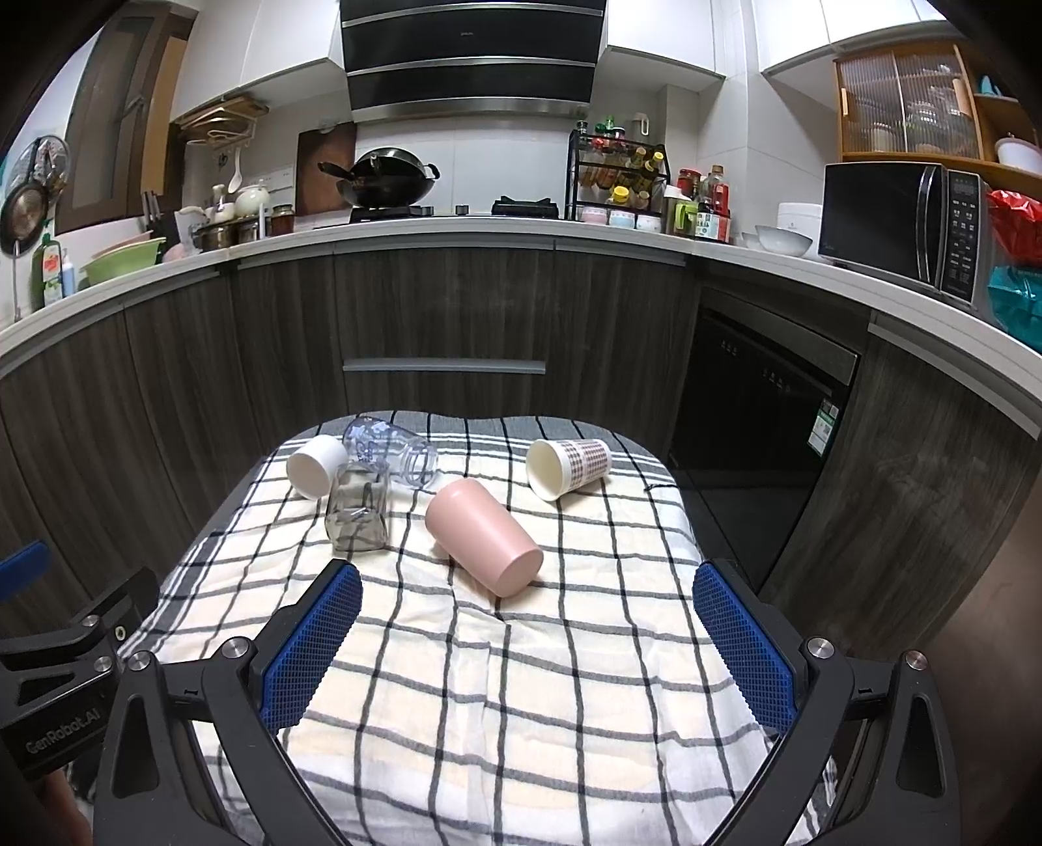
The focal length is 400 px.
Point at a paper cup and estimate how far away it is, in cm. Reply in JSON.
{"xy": [559, 468], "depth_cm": 46.3}
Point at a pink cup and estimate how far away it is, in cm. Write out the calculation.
Location: (468, 521)
Edges: (439, 491), (527, 583)
Apparent size = √((527 − 439)² + (583 − 491)²) = 127 px
Actual size ≈ 12.0 cm
Distance from the camera = focal length × actual size / apparent size = 400 × 12.0 / 127 = 37.8 cm
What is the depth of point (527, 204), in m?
1.069
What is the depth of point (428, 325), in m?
1.030
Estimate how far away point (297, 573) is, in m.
0.349
